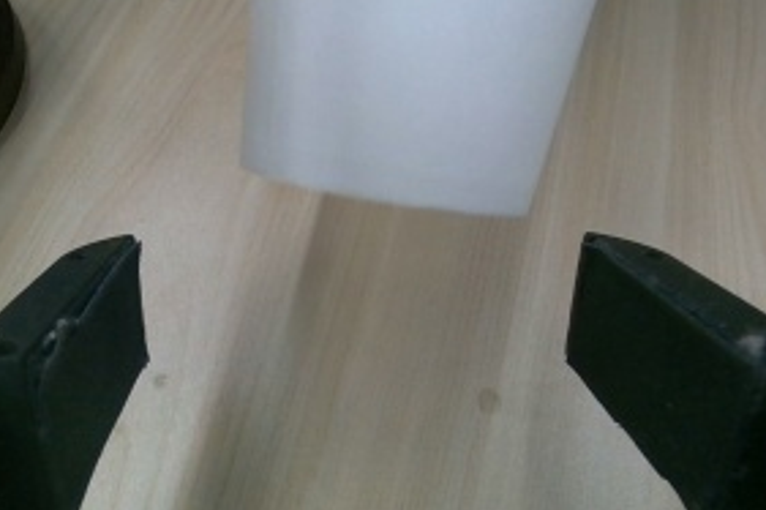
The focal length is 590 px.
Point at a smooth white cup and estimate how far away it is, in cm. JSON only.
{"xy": [421, 4], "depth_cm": 8.1}
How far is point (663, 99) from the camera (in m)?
0.199
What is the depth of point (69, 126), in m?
0.178
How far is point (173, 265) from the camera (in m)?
0.163
